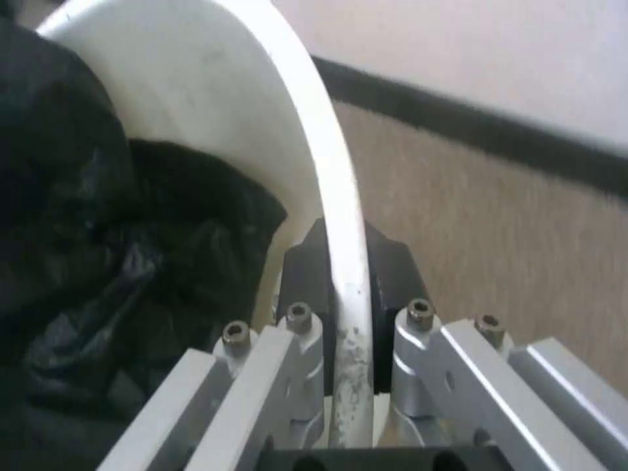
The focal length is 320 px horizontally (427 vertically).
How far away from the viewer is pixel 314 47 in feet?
1.562
